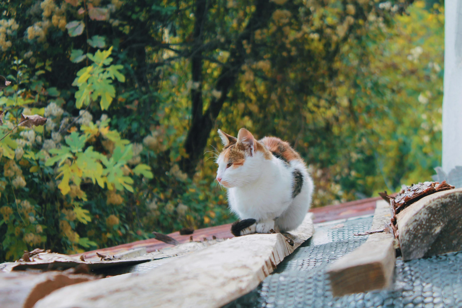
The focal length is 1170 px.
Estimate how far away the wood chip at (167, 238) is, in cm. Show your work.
Endpoints: (152, 233), (180, 243)
Real size: about 7.4 cm
Apparent size = sqrt((180 - 152)^2 + (243 - 233)^2) = 30 px
Distance from the camera = focal length * real size / apparent size = 1170 * 7.4 / 30 = 288.6 cm
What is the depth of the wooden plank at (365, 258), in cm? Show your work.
Endpoints: (377, 200), (377, 289)
Real size: about 15.7 cm
Apparent size = 289 - 200 = 89 px
Distance from the camera = focal length * real size / apparent size = 1170 * 15.7 / 89 = 206.4 cm
